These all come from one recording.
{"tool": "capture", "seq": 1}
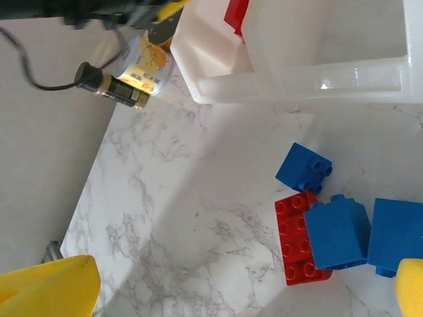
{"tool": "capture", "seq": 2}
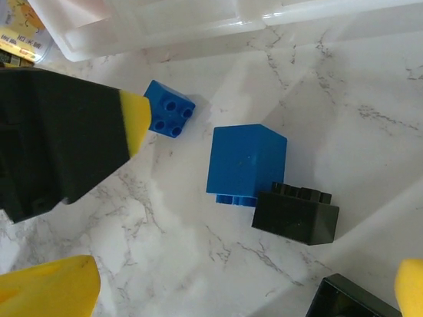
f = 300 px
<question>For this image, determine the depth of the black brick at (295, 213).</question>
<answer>5.3 inches</answer>
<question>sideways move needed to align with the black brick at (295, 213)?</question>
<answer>right by 0.8 inches</answer>
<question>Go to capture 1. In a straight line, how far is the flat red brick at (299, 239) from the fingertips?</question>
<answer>5.2 inches</answer>
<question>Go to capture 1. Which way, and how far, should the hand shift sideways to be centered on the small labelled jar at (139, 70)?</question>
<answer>left by 6.4 inches</answer>
